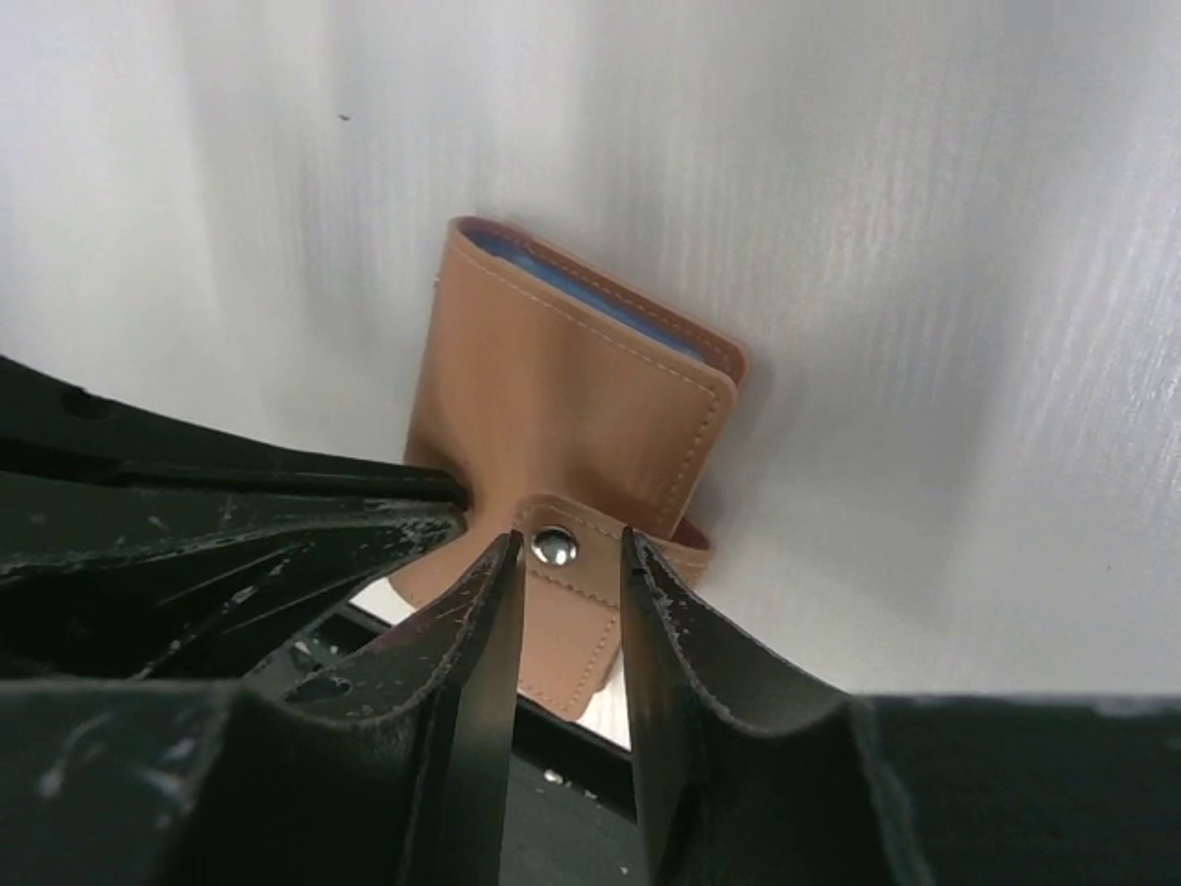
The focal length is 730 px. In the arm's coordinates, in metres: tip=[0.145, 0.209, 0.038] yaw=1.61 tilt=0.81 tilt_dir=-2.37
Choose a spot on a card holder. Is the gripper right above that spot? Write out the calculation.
Card holder: at (576, 407)
Where the gripper would land: (591, 536)
Offset right in the picture: about -0.005 m
Offset up in the picture: about 0.028 m
Picture right, in the arm's axes = (cos(yaw), sin(yaw)) = (cos(1.61), sin(1.61)) = (-0.039, 0.999)
Picture up, in the arm's axes = (-sin(yaw), cos(yaw)) = (-0.999, -0.039)
Move = offset right * picture right + offset up * picture up = -0.005 * (-0.039, 0.999) + 0.028 * (-0.999, -0.039) = (-0.028, -0.006) m
Target = tip + move = (0.145, 0.209) + (-0.028, -0.006) = (0.117, 0.203) m
Distance to move = sqrt((-0.028)^2 + (-0.006)^2) = 0.029 m
Lined up (within 0.02 m)? 0.029 >= 0.02, so no
